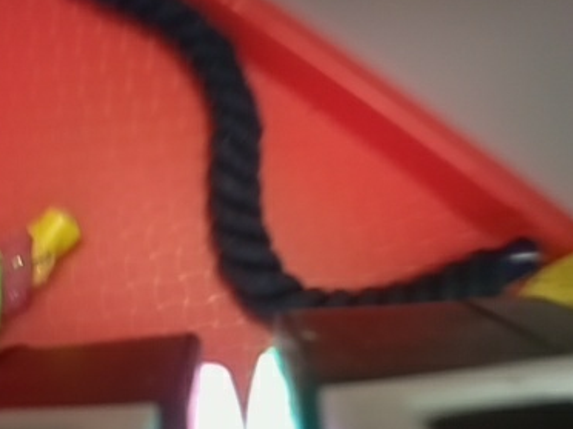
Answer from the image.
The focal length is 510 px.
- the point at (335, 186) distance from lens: 17.3 centimeters
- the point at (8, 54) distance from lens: 16.1 centimeters
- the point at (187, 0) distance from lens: 17.0 centimeters
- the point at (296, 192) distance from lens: 17.0 centimeters
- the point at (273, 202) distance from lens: 16.8 centimeters
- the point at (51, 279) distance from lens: 14.8 centimeters
